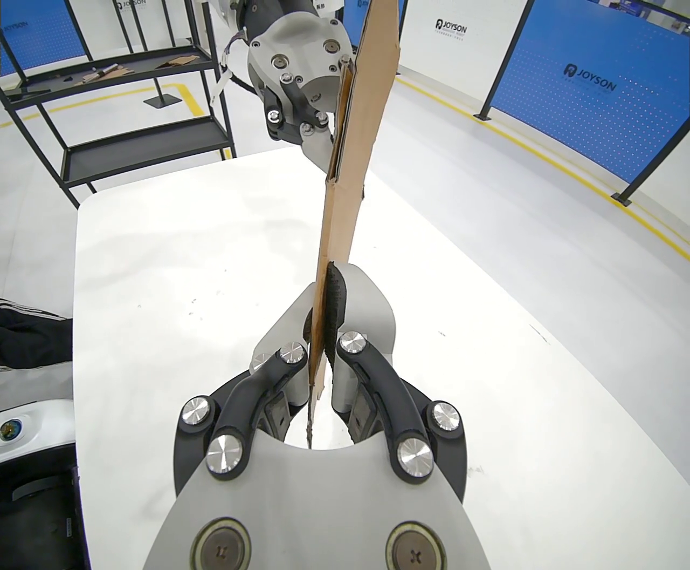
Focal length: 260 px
In camera coordinates, the surface at (414, 123) has a depth of 2.21 metres.
The z-distance from the camera to the surface at (540, 248) is 1.39 metres.
The vector from the surface at (80, 231) to the surface at (540, 248) has a length of 1.95 metres.
Taking depth into account, the surface at (391, 117) and the surface at (414, 123) are 0.22 metres apart.
The distance from the camera to the surface at (391, 117) is 2.28 metres.
The z-distance from the camera to the surface at (80, 231) is 0.46 metres.
In this image, the depth of the surface at (517, 420) is roughly 0.29 metres.
